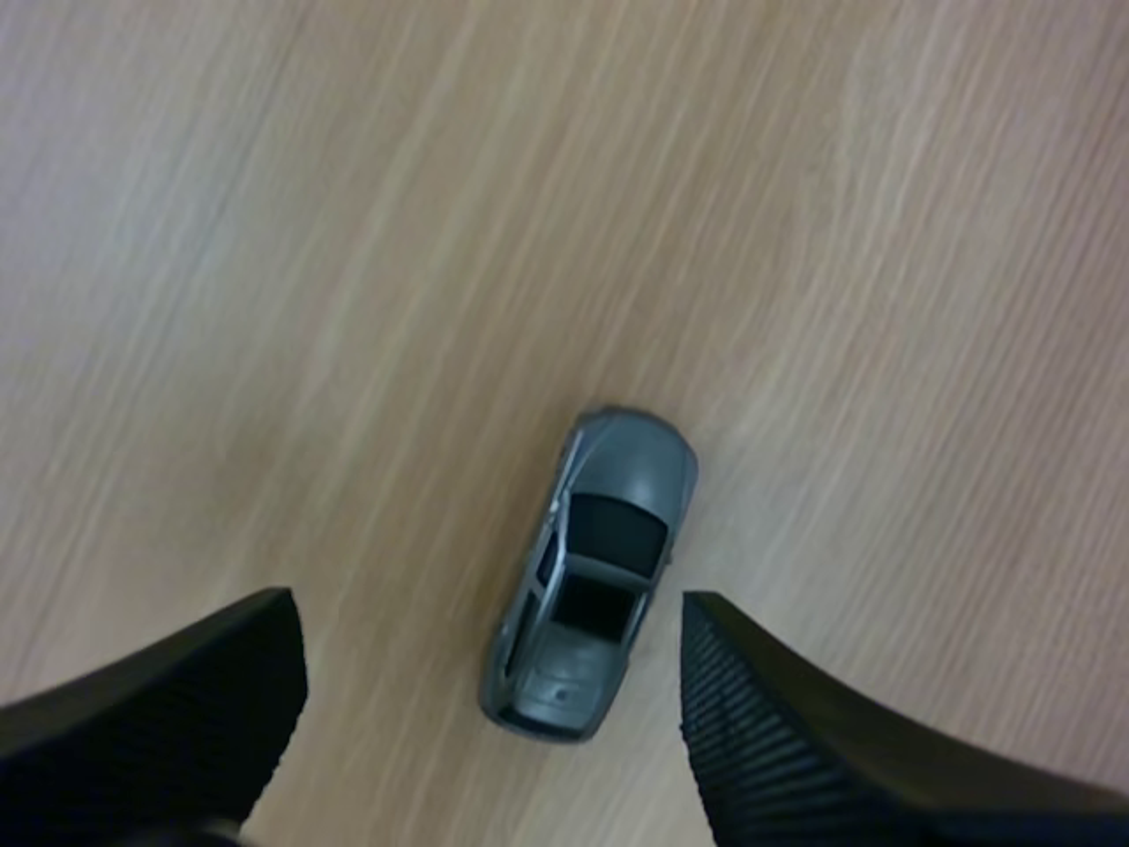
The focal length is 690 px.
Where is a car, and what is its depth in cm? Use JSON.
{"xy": [591, 574], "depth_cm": 13.2}
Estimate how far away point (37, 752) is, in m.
0.061
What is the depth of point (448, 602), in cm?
14.6
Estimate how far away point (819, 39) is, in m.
0.137
